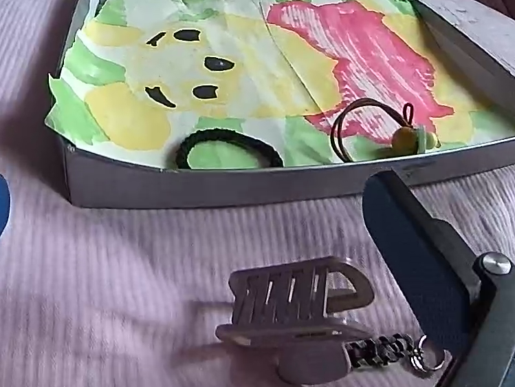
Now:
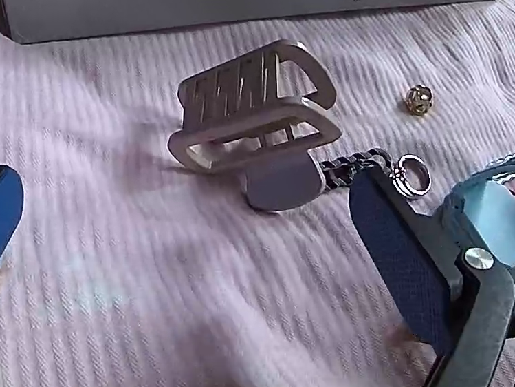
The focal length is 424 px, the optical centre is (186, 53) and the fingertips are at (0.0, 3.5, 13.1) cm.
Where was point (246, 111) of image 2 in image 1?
[293, 322]
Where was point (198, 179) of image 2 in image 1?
[236, 354]
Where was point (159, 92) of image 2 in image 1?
[210, 270]
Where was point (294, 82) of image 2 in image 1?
[338, 287]
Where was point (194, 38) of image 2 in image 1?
[247, 216]
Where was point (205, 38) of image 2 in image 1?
[258, 218]
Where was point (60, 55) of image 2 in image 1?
[119, 227]
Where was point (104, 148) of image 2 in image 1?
[156, 328]
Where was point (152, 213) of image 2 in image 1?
out of view
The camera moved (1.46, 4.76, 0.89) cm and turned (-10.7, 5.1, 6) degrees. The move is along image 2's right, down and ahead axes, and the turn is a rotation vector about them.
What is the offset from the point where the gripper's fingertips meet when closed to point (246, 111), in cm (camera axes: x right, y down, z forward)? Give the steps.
Same point in image 1: (293, 322)
Lens distortion: too large to triangulate
Depth ≈ 13.5 cm
Right of the camera = (x − centre x) × depth ÷ focal length = (246 − 186) × 13.5 ÷ 424 = 1.9 cm
Down from the camera = (y − centre y) × depth ÷ focal length = (111 − 53) × 13.5 ÷ 424 = 1.8 cm
From the fingertips = (right, down, depth) − fingertips = (1.9, 1.8, 13.5) − (0.0, 3.5, 13.1) = (1.9, -1.7, 0.4) cm
Between the fingers? maybe
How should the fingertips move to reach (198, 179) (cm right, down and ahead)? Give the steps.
Same point in image 1: (236, 354)
Lens distortion: too large to triangulate
Depth ≈ 16.1 cm
Right of the camera = (x − centre x) × depth ÷ focal length = (198 − 186) × 16.1 ÷ 424 = 0.5 cm
Down from the camera = (y − centre y) × depth ÷ focal length = (179 − 53) × 16.1 ÷ 424 = 4.8 cm
From the fingertips = (right, down, depth) − fingertips = (0.5, 4.8, 16.1) − (0.0, 3.5, 13.1) = (0.5, 1.3, 3.0) cm
Between the fingers? no
